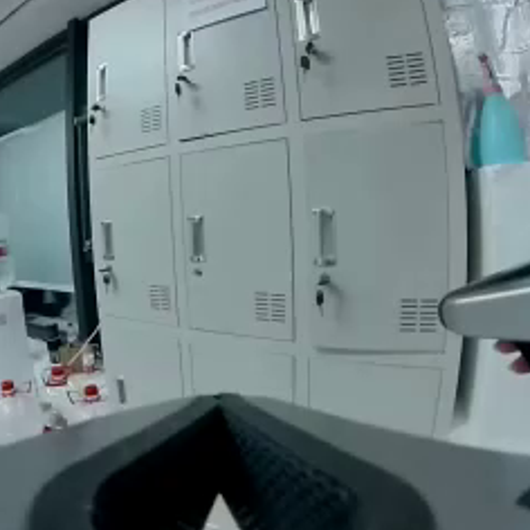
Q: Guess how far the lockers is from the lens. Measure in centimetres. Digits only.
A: 69.8
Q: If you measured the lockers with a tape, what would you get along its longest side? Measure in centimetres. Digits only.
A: 41.0
